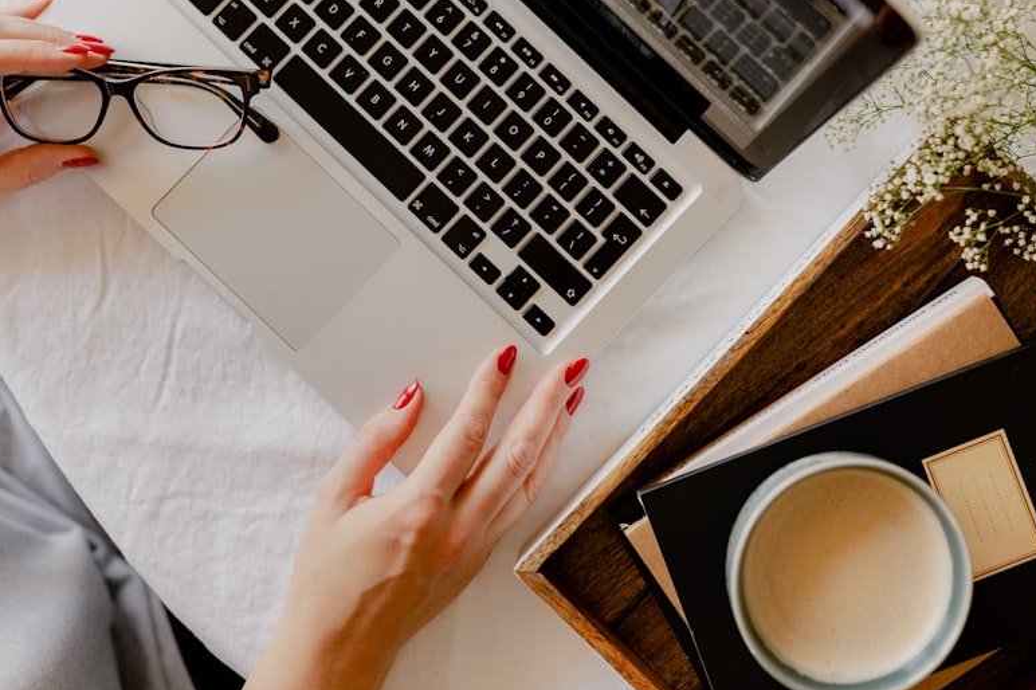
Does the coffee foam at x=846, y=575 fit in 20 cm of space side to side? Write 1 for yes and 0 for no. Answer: 1
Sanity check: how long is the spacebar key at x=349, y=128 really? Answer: 8.9 cm
